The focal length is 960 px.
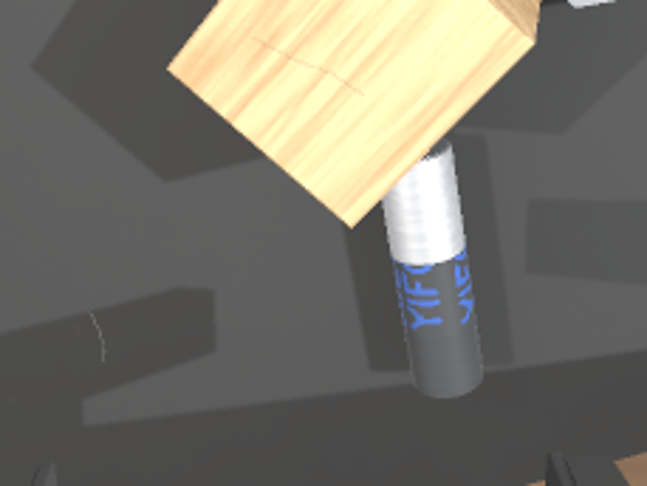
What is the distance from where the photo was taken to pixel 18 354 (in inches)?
9.07

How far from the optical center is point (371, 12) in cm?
12.5

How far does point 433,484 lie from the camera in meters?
0.218

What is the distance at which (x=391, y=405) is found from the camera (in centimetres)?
21.1

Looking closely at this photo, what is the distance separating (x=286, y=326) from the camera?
8.21 inches

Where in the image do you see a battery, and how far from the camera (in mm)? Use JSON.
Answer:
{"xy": [433, 278], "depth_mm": 179}

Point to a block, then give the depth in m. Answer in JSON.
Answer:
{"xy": [363, 26], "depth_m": 0.126}
